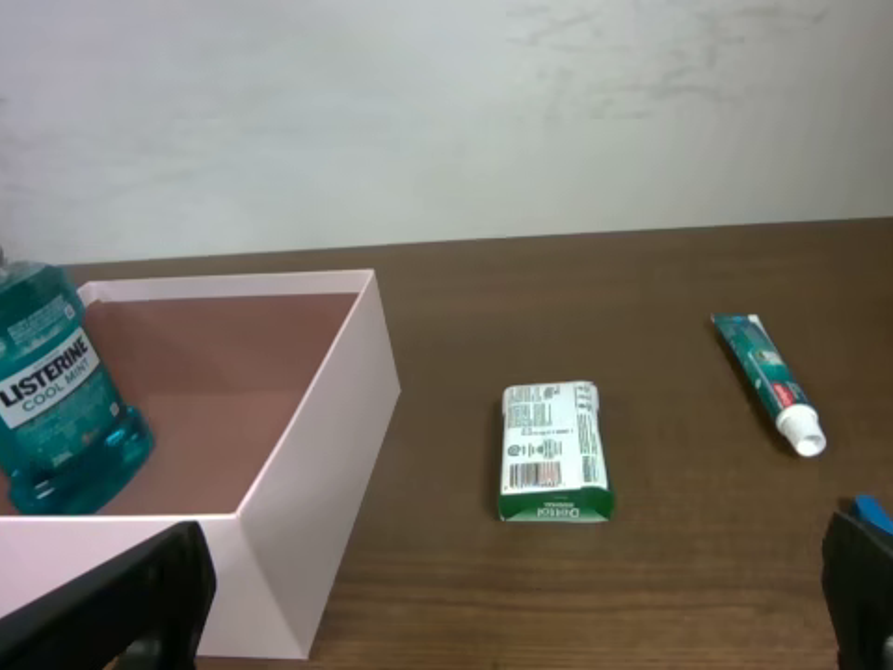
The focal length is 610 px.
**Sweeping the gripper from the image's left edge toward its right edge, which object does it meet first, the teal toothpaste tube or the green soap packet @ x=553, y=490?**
The green soap packet

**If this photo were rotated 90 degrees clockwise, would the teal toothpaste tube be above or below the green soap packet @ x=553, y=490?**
Below

